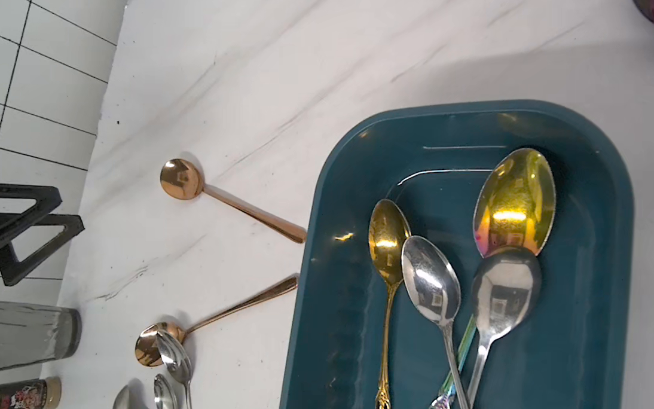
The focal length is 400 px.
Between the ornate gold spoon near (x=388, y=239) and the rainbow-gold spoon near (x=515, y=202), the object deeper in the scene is the ornate gold spoon.
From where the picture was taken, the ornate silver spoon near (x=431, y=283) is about 9.4 in away.
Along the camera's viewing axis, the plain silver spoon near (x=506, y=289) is 8.5 in out.
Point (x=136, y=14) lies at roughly 24.4 in from the camera.
